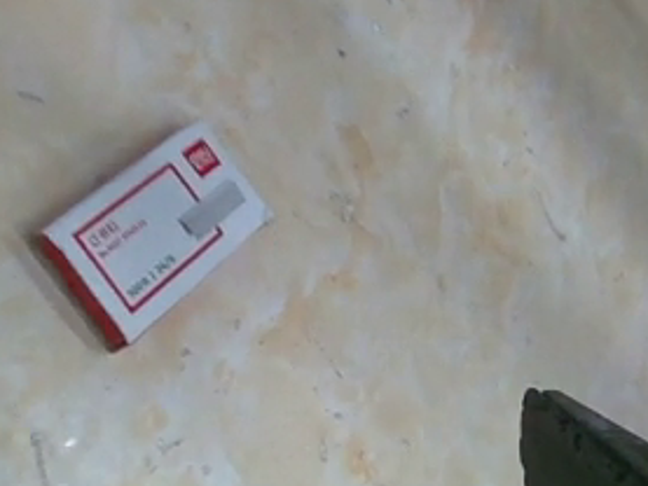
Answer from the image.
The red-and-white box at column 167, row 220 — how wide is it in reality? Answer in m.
Roughly 0.04 meters.
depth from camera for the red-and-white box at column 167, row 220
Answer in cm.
I'd estimate 26 centimeters.
